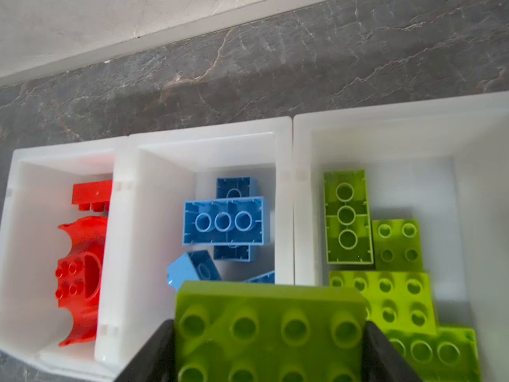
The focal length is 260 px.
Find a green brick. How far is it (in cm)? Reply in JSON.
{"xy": [395, 292], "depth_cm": 16.2}
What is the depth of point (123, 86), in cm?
30.9
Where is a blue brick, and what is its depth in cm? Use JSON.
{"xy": [223, 222], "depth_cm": 19.6}
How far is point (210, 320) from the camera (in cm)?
7.9
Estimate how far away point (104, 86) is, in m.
0.32
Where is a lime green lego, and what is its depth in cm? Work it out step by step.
Pixel: (259, 336)
Edge pixels: (175, 335), (361, 344)
Size in pixels = sqrt((361 - 175)^2 + (344 - 335)^2) = 186 px
True size ≈ 5.6 cm
Distance = focal length * true size / size in pixels = 260 * 5.6 / 186 = 7.8 cm
